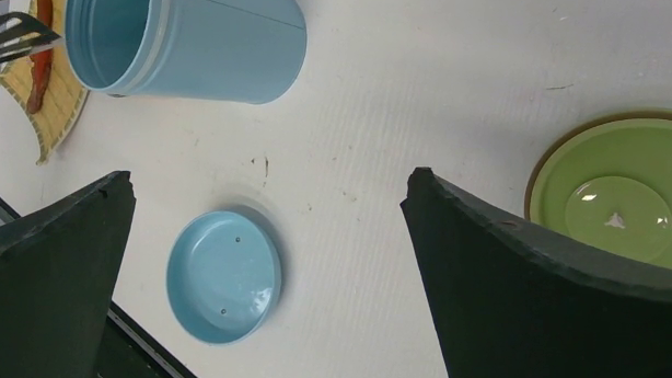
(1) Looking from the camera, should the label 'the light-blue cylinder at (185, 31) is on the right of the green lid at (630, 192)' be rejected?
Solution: yes
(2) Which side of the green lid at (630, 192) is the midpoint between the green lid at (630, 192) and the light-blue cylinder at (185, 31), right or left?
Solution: left
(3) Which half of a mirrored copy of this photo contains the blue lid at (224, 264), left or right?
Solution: right
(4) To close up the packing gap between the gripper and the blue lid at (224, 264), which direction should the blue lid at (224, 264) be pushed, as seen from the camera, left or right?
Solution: right
